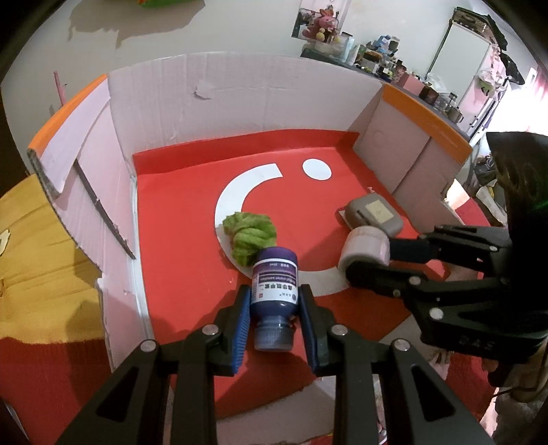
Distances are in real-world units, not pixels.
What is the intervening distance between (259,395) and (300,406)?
0.083 ft

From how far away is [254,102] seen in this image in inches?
6.27

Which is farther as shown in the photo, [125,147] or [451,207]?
[451,207]

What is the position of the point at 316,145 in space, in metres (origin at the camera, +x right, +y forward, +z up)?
(0.049, 0.228, 0.109)

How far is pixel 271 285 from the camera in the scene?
10.8cm

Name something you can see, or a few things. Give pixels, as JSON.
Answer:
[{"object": "white cabinet", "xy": [459, 47]}, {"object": "crowded shelf", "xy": [376, 51]}, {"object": "pale wall", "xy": [239, 30]}]

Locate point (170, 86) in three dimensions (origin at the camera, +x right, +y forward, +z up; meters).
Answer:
(-0.079, 0.114, 0.114)

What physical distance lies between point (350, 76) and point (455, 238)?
0.600ft

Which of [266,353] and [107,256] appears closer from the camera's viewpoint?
[107,256]

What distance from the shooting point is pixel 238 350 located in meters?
0.075

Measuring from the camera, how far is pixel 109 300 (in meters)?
0.074

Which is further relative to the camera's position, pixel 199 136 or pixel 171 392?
pixel 199 136

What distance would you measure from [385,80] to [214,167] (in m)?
1.176

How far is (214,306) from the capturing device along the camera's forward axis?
0.123 meters

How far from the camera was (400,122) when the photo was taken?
0.179m

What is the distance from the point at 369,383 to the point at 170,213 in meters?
0.166

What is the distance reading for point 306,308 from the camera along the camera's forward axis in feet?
0.314

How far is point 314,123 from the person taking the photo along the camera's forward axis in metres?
0.202
